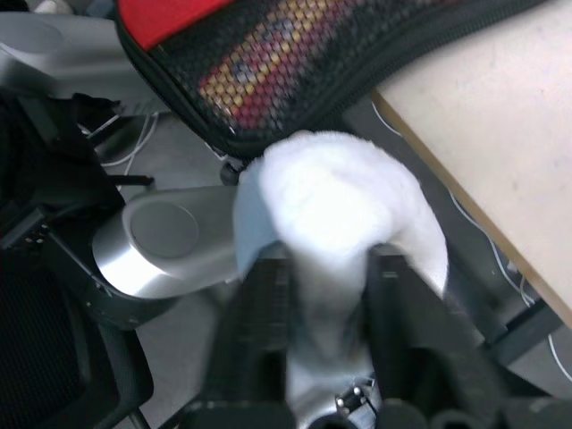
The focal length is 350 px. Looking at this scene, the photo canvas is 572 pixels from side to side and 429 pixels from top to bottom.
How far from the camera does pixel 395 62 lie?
0.16 metres

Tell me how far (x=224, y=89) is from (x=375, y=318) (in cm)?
12.8

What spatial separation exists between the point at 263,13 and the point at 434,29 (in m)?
0.08

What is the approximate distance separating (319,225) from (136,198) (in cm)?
24.1

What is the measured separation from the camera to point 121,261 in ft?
0.82

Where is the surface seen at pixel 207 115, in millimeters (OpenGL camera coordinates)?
(-34, 45, -162)

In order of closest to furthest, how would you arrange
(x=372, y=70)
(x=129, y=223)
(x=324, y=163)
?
(x=324, y=163), (x=372, y=70), (x=129, y=223)

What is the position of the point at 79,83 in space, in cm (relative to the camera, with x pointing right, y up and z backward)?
(-18.5, 12.0, -32.0)

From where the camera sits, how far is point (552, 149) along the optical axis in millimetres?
163

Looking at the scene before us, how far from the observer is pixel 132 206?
27.5cm

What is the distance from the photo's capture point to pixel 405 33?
6.19 inches

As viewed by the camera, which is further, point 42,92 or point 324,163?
point 42,92

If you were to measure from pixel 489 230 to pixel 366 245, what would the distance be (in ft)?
0.39

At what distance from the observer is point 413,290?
0.07 meters

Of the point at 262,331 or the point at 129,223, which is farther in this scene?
the point at 129,223

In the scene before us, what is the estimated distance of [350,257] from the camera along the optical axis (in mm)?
78

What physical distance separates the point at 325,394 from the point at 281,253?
0.04 metres

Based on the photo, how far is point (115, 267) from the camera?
0.824 ft

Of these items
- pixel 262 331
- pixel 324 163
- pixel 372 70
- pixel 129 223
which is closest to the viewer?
pixel 262 331

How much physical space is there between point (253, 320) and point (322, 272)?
0.02 m

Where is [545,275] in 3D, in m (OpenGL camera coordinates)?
(0.120, -0.028, -0.158)

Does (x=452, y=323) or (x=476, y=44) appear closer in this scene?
(x=452, y=323)

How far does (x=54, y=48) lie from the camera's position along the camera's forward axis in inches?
11.73
